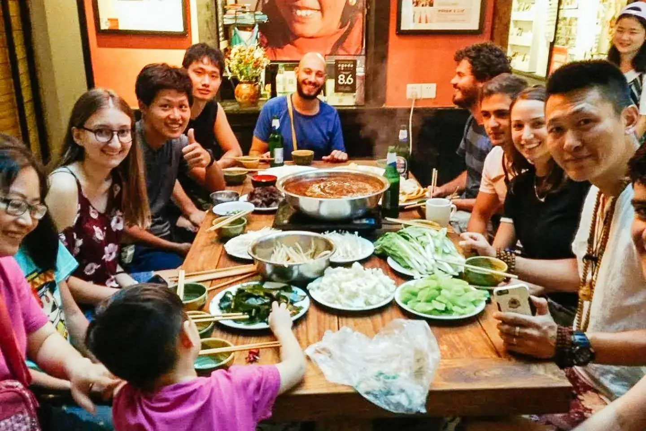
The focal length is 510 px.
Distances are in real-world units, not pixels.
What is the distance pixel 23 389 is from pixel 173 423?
0.56 metres

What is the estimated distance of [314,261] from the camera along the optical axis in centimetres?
179

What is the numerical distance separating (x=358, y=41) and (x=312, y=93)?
4.10 feet

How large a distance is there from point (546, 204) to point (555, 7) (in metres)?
2.52

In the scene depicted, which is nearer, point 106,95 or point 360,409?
point 360,409

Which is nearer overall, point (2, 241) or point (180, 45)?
point (2, 241)

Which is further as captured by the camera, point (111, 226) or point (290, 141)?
point (290, 141)

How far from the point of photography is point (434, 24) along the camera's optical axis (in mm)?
4809

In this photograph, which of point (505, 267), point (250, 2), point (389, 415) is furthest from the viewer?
point (250, 2)

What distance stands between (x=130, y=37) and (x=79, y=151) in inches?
115

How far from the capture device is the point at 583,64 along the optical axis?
65.5 inches

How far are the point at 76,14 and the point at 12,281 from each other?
3.78 meters

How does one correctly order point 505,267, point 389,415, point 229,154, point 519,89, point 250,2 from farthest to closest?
point 250,2, point 229,154, point 519,89, point 505,267, point 389,415

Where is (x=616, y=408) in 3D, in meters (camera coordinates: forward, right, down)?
(1.28, 0.74, 0.49)

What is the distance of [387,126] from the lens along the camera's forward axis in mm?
5039

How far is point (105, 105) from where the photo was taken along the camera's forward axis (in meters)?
2.12

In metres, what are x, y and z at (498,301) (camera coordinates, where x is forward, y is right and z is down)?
(1.47, 0.51, 0.25)

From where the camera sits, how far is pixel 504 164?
2.67 meters

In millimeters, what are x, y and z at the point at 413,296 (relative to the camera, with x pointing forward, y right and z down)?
(1716, 305, 272)

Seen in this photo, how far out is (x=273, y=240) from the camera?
199 centimetres

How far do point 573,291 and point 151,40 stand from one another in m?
4.12

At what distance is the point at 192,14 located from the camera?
4562mm

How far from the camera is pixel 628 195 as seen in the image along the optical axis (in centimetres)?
163
